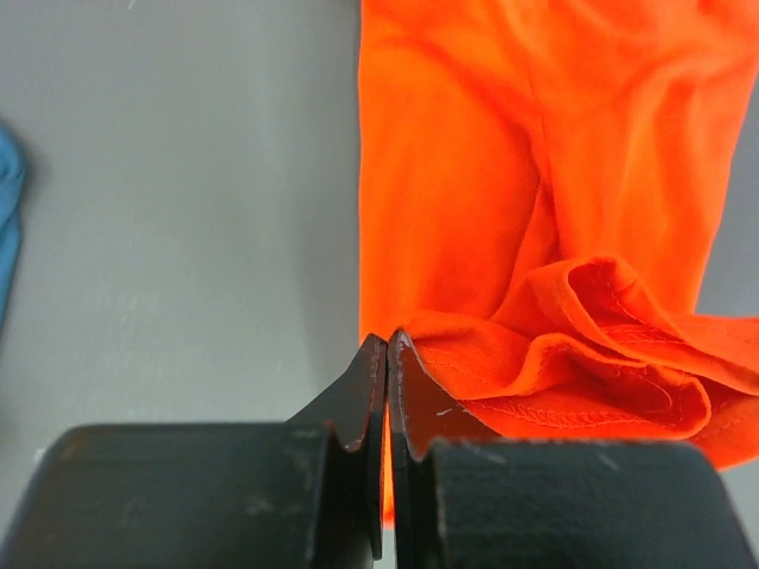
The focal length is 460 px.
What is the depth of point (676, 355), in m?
0.162
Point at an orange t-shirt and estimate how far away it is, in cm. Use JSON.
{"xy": [549, 139], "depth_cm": 20.5}
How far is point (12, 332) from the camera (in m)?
0.222
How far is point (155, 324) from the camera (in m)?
0.228
